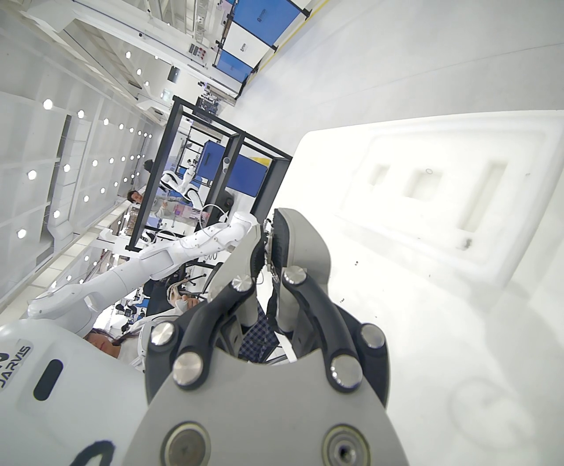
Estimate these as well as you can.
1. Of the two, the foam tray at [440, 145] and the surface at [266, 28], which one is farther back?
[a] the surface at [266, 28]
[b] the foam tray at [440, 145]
[a] the surface at [266, 28]
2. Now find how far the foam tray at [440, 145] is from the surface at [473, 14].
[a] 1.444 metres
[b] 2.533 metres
[a] 1.444 metres
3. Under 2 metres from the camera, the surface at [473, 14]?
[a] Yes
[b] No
[a] Yes
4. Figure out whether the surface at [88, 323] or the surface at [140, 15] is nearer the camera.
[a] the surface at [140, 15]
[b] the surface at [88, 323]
[b] the surface at [88, 323]
